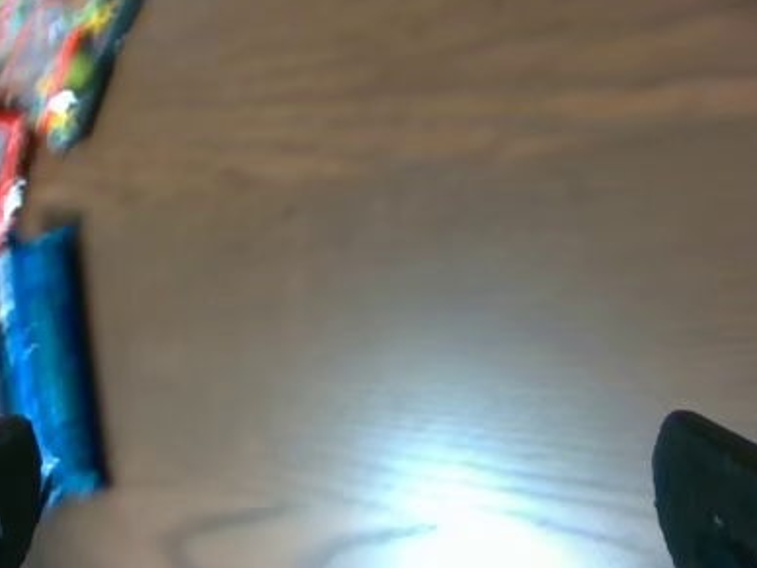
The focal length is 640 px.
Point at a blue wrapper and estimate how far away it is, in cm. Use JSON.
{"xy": [51, 397], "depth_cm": 40.0}
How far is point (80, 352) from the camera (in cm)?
42.5
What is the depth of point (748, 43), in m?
0.25
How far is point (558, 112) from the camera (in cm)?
28.7
